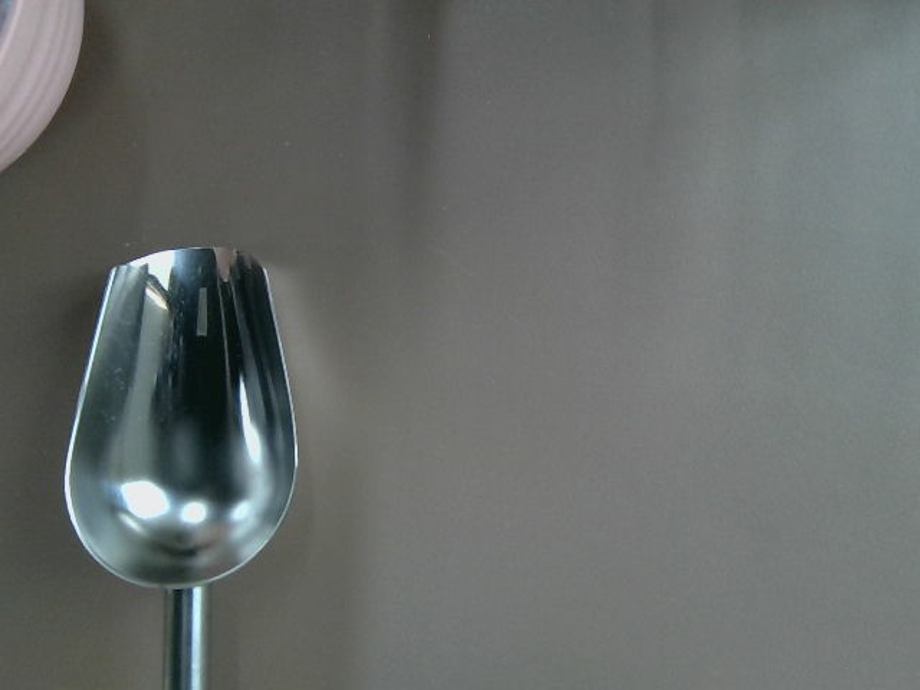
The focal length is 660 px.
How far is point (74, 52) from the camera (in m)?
0.266
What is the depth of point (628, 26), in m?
0.312
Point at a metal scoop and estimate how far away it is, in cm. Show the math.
Location: (183, 452)
Endpoints: (71, 444), (293, 487)
Apparent span = sqrt((293 - 71)**2 + (487 - 444)**2) = 226 px
Physical span ~ 9.6 cm
Distance = focal length * physical span / apparent span = 660 * 9.6 / 226 = 28.0 cm
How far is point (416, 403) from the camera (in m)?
0.317
